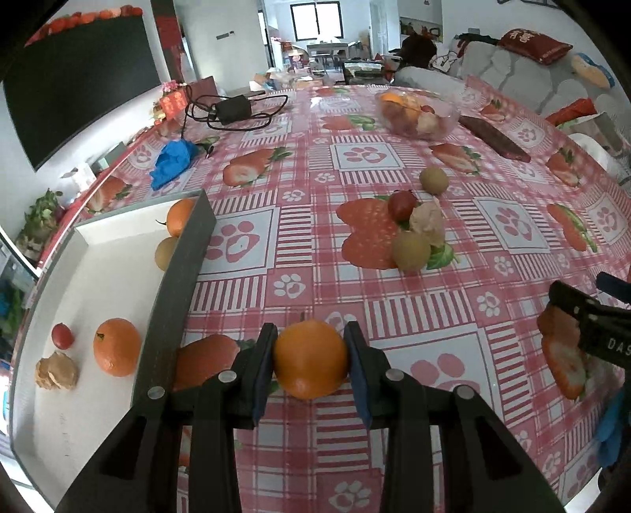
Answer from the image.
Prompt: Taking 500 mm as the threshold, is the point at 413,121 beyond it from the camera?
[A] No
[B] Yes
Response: [A] No

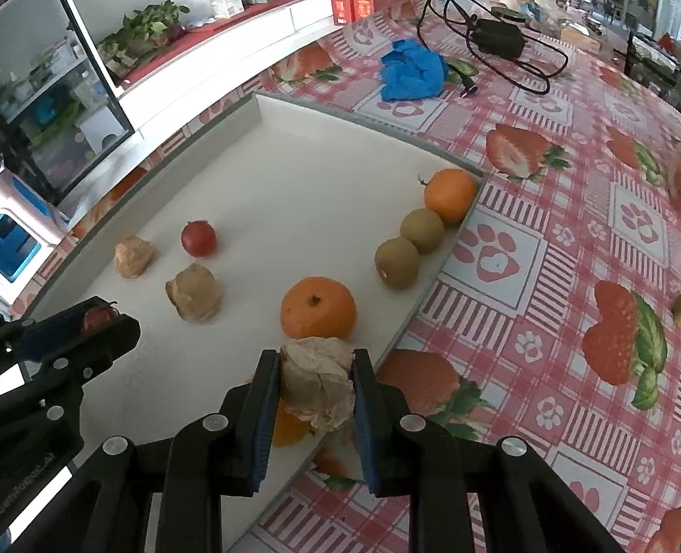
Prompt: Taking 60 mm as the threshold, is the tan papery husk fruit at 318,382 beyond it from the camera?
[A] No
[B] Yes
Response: [B] Yes

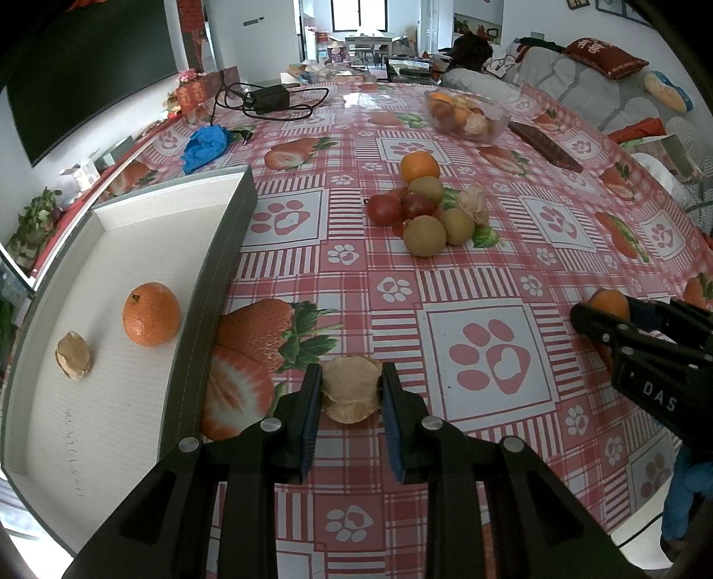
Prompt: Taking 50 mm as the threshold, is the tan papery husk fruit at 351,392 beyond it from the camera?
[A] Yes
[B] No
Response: [A] Yes

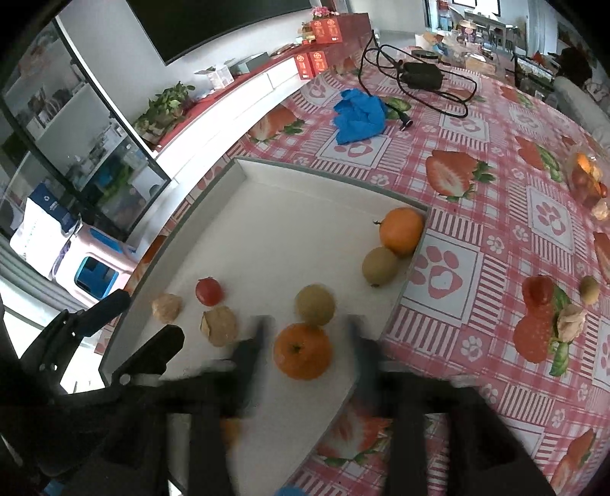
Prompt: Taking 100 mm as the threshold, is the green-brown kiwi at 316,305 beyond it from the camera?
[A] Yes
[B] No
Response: [A] Yes

